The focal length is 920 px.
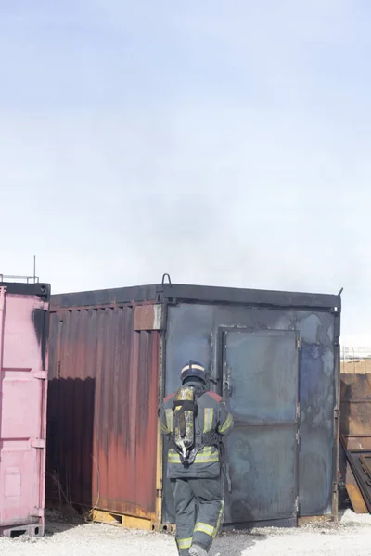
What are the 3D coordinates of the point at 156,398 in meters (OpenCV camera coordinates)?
(-0.33, 1.38, 10.59)

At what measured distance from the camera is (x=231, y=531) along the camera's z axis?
35.2 ft

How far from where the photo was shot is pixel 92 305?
1198 centimetres

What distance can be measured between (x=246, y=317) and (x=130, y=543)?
298 cm

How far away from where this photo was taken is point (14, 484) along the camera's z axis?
31.7ft

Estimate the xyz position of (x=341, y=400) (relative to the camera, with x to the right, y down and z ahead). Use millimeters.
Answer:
(2208, 1736, 13047)

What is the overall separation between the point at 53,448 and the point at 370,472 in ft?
14.0

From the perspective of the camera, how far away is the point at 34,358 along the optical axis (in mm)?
9867

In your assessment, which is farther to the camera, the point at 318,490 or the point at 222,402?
the point at 318,490

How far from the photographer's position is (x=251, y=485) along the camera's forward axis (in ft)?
35.9

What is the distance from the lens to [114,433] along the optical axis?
11.4m

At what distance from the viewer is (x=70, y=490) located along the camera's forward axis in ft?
39.5

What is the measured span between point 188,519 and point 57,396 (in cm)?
453

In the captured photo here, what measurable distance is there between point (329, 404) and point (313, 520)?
1448 millimetres

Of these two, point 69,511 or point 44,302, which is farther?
point 69,511

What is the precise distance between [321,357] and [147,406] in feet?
7.88

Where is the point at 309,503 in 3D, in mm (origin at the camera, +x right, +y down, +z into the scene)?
(1534, 2797, 11438)

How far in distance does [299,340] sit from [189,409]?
3.24 m

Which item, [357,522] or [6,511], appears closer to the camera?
[6,511]

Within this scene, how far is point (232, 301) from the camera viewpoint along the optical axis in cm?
1104

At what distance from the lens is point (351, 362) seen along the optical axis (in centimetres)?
2553
